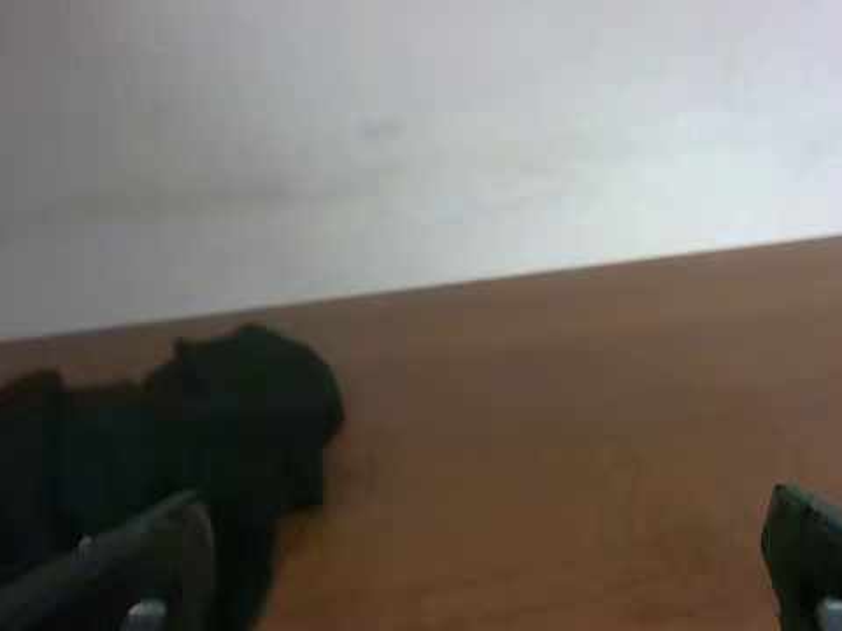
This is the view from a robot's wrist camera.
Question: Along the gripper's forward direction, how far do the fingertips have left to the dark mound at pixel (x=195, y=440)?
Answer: 179 mm

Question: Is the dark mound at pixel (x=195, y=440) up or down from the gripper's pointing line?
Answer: down

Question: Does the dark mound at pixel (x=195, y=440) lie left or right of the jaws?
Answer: left

